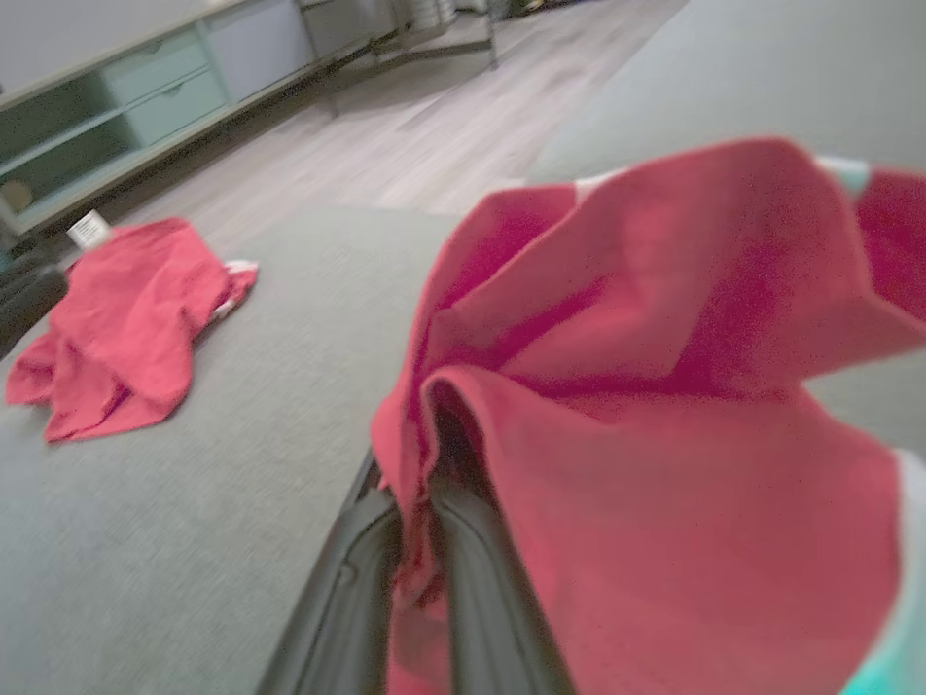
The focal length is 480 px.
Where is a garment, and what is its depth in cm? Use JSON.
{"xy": [103, 368], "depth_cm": 36.9}
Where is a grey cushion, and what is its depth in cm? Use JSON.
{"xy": [890, 79], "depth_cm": 43.7}
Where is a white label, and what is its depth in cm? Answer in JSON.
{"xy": [89, 232], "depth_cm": 42.4}
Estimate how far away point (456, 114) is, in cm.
175.3
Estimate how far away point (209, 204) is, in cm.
176.1
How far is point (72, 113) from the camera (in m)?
1.726
